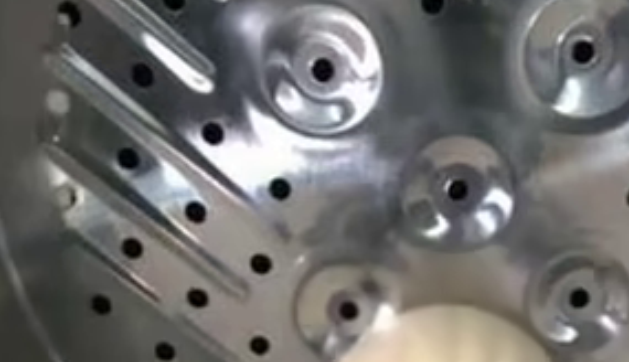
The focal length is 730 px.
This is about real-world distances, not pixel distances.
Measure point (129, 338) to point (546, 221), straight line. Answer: ~14 cm
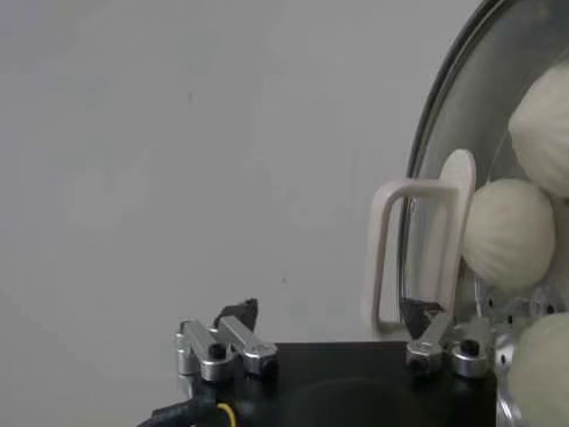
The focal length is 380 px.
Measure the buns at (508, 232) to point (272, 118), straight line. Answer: ~31 cm
